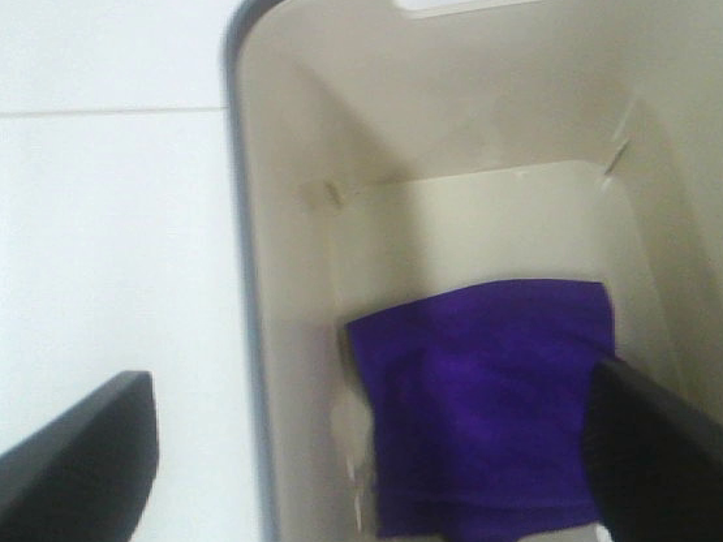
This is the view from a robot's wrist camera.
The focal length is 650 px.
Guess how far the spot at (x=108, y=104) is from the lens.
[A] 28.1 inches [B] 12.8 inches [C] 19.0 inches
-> C
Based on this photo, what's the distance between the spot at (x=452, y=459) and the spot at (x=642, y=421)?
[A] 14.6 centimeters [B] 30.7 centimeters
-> B
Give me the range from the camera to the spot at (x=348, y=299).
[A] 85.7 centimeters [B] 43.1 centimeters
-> B
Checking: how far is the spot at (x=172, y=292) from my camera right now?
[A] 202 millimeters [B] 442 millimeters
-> B
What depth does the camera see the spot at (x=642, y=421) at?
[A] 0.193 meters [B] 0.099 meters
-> B
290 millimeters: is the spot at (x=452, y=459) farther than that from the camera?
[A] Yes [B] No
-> A
